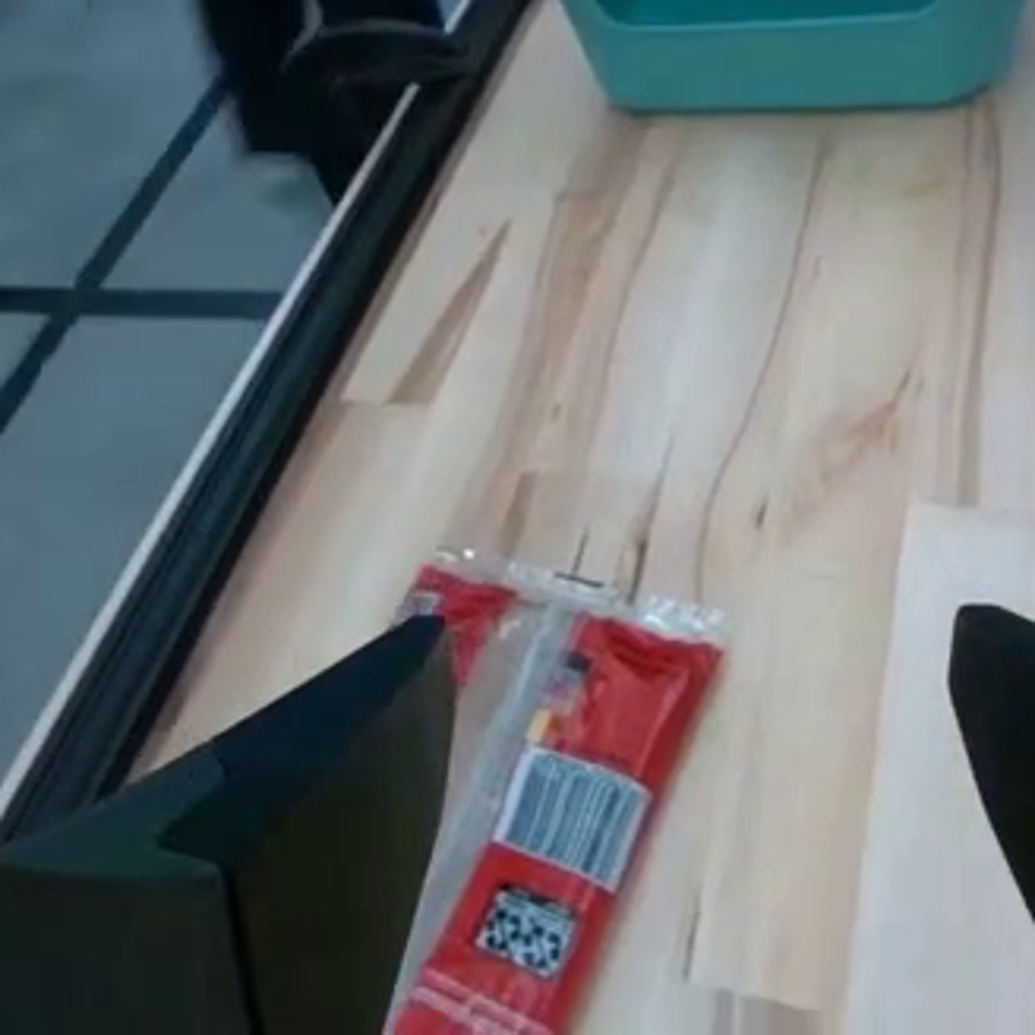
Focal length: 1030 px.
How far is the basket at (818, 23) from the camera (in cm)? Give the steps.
Actual size ~ 18.3 cm
Edge pixels: (563, 4), (1020, 4)
Apparent size = 1020 - 563 = 457 px
Depth = focal length * actual size / apparent size = 1030 * 18.3 / 457 = 41.2 cm
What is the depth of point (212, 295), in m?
1.908
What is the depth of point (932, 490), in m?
0.322
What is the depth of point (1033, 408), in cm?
33.2
